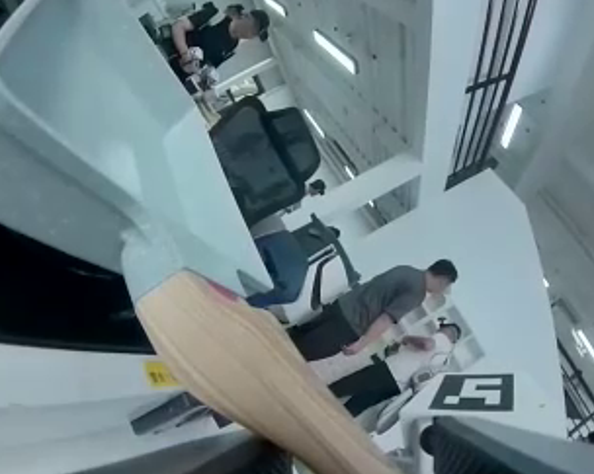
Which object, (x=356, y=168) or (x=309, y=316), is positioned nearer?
(x=309, y=316)

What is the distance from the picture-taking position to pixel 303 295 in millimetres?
2359

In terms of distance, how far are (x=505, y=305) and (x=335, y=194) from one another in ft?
7.478

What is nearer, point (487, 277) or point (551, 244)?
point (487, 277)

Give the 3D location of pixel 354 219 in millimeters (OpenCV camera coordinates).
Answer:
(855, -272, 4358)

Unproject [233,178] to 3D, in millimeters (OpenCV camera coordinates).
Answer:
(-277, -255, 1295)

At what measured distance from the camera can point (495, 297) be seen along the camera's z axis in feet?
9.073

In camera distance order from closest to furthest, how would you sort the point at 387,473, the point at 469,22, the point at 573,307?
the point at 387,473 < the point at 469,22 < the point at 573,307

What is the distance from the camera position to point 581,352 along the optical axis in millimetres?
3806

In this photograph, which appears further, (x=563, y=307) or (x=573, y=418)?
(x=563, y=307)

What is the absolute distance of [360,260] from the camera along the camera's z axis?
3.488 m

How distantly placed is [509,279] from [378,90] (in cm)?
272.6

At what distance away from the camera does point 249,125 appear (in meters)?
1.227

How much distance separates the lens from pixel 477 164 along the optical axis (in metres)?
3.611

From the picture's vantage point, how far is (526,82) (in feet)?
8.696

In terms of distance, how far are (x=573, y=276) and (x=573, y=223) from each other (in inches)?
42.33

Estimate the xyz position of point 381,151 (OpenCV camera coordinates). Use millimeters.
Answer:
(1173, -1244, 4017)

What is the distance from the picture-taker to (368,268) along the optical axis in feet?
11.170

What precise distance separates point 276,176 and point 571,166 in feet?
15.307

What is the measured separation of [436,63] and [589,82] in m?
2.550

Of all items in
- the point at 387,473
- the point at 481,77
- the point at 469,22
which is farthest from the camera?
the point at 481,77

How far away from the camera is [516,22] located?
1904mm

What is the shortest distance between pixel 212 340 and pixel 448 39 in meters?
2.535
